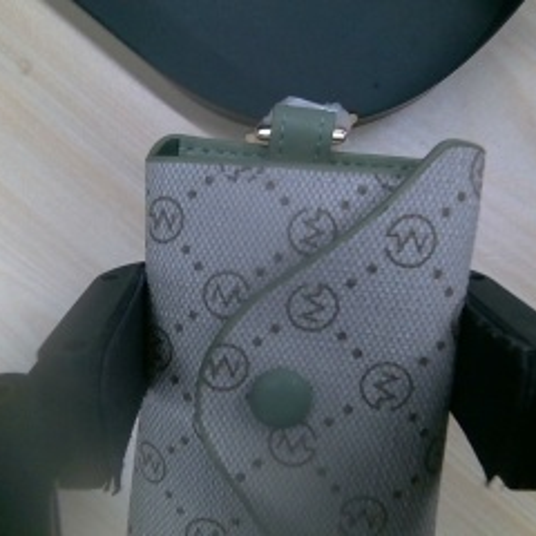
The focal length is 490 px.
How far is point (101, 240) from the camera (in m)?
0.193
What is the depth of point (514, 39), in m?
0.169
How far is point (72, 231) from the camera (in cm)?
19.4
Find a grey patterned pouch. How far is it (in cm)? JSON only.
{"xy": [311, 240], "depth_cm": 7.9}
